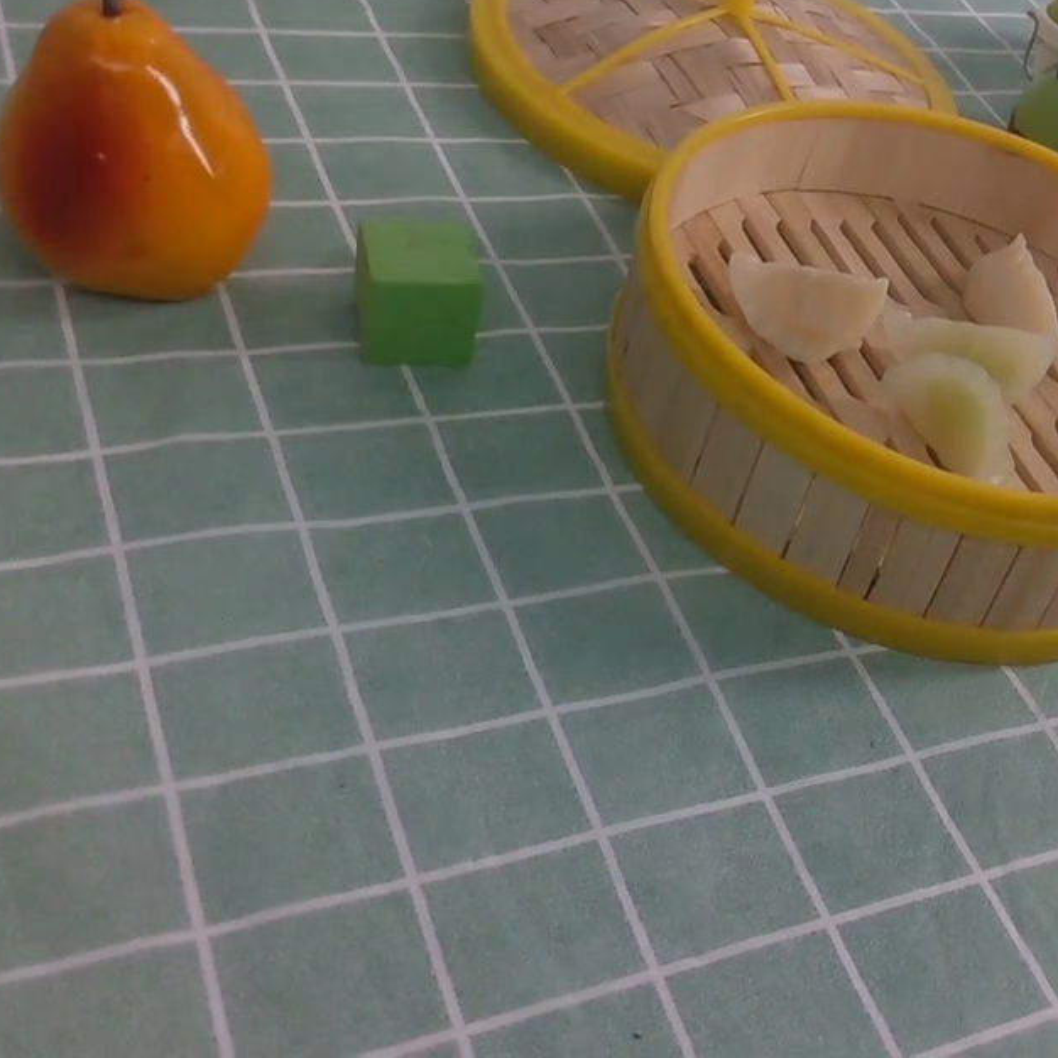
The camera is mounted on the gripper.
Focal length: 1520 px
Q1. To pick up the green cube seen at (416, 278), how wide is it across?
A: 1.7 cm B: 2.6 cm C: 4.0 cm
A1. C

